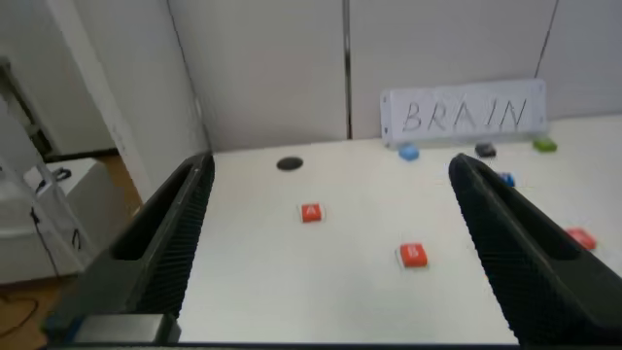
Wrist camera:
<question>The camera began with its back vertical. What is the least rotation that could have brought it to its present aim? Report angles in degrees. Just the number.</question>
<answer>34</answer>
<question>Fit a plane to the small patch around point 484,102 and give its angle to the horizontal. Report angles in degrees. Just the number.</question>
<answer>59</answer>
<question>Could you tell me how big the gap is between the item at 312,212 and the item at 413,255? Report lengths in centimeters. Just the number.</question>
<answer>13.6</answer>
